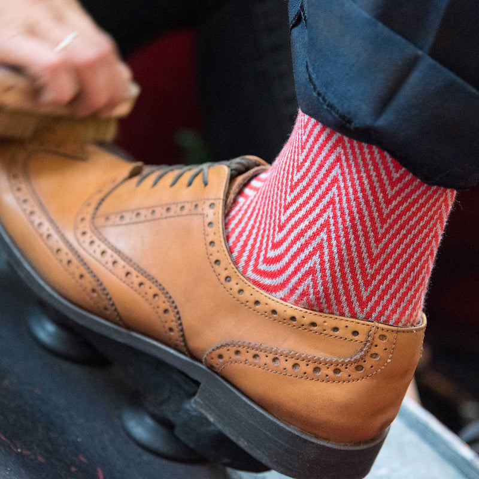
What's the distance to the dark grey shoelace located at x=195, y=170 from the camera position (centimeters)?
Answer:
38 centimeters
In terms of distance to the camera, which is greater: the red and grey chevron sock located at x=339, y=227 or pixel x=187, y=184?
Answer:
pixel x=187, y=184
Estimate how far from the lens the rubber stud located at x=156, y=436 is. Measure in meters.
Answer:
0.40 meters
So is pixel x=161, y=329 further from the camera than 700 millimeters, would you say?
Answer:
no
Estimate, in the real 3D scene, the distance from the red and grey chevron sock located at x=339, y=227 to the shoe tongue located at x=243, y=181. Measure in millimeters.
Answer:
72 millimeters
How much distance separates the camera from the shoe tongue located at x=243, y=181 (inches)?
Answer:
15 inches
